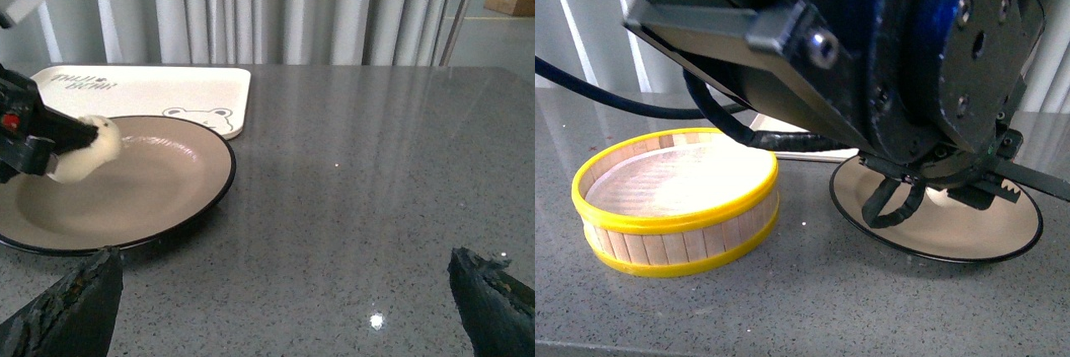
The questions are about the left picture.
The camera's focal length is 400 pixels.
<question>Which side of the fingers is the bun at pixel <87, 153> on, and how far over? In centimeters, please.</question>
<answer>left 14</answer>
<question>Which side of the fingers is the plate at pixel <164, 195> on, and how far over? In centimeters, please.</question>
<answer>left 8</answer>
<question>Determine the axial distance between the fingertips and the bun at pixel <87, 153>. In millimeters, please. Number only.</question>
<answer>217</answer>
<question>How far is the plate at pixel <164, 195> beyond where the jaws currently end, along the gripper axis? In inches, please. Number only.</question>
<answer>9</answer>
